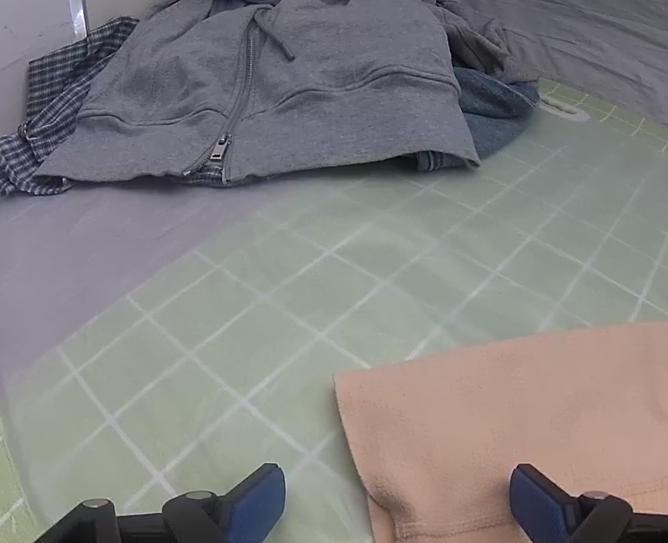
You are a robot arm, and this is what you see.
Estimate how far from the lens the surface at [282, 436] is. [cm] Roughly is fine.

roughly 17 cm

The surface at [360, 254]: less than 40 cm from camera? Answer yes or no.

yes

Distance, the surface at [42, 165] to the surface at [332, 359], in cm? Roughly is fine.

roughly 33 cm

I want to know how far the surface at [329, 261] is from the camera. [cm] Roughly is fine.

roughly 25 cm

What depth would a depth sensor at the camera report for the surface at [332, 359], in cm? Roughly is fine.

roughly 20 cm

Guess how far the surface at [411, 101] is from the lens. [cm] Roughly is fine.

roughly 33 cm

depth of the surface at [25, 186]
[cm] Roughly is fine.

roughly 34 cm

